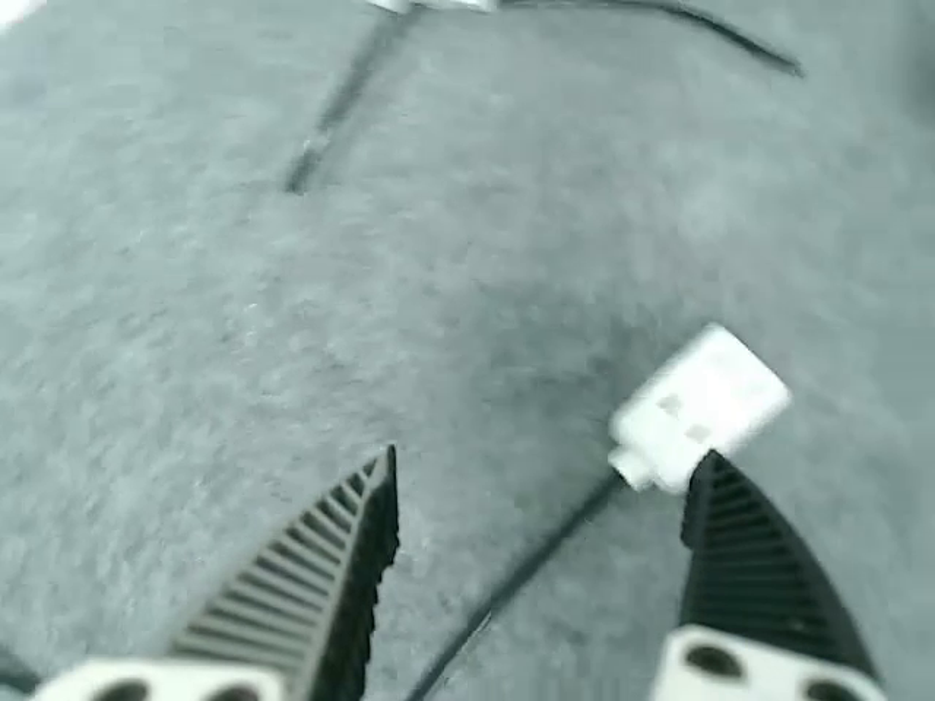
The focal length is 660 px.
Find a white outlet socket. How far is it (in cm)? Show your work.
Pixel: (712, 397)
Endpoints: (623, 475), (756, 358)
Span in pixels = sqrt((756 - 623)^2 + (475 - 358)^2) = 177 px
True span ≈ 5.6 cm
Distance = focal length * true span / span in pixels = 660 * 5.6 / 177 = 20.9 cm
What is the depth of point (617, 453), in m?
0.229
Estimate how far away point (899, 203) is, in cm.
23.4
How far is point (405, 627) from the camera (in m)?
0.224
